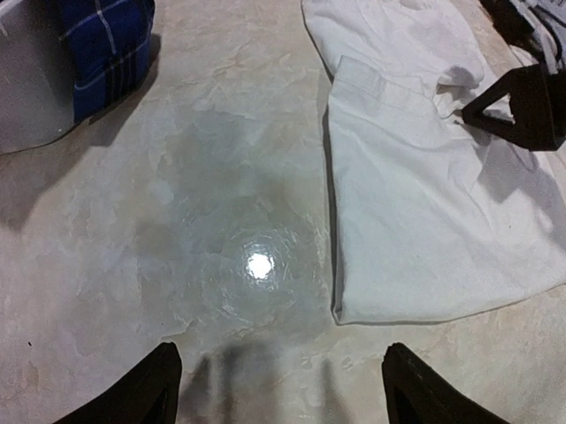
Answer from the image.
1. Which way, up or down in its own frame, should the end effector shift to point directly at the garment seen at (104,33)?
Up.
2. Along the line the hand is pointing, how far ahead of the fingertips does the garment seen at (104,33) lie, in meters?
0.137 meters.
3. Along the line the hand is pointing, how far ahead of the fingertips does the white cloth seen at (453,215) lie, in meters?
0.133 meters.
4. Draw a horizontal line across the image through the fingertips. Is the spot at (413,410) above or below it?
Below.
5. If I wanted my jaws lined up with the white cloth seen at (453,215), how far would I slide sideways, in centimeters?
13.9 centimeters right.
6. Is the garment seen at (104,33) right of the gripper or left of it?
Left.
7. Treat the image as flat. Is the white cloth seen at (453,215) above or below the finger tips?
Above.
